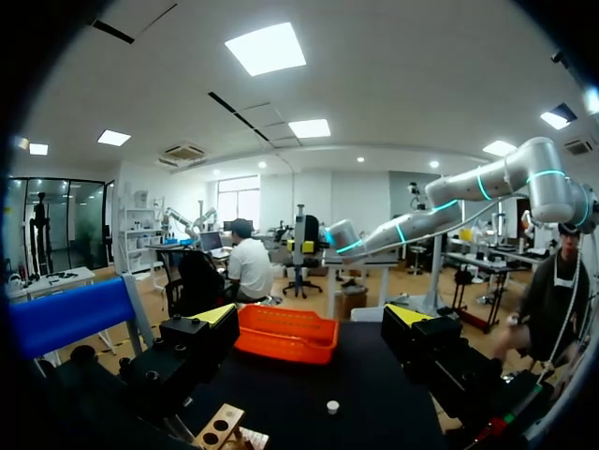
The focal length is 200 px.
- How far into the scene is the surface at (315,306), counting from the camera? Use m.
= 2.54
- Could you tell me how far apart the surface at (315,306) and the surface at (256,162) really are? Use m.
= 3.45
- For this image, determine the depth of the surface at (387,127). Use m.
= 2.68
